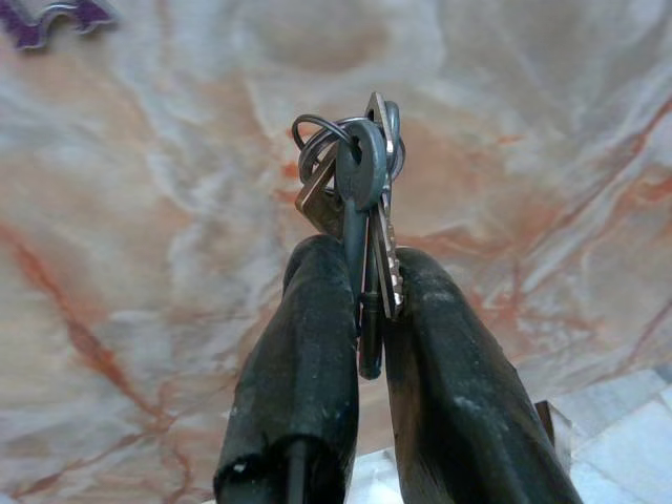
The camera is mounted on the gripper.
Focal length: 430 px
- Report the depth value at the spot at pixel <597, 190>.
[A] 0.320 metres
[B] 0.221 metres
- [A] 0.320 metres
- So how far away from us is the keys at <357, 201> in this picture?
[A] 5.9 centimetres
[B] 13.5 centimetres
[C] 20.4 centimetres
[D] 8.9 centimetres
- [D] 8.9 centimetres
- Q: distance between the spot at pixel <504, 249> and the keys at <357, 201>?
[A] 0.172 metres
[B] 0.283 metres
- [B] 0.283 metres
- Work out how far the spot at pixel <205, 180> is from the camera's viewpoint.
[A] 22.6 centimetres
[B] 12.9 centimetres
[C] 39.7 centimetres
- [A] 22.6 centimetres
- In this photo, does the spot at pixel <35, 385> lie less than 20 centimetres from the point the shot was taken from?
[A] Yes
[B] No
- [B] No
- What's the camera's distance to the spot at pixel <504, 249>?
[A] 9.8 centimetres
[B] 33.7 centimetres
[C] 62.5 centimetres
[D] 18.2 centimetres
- [B] 33.7 centimetres
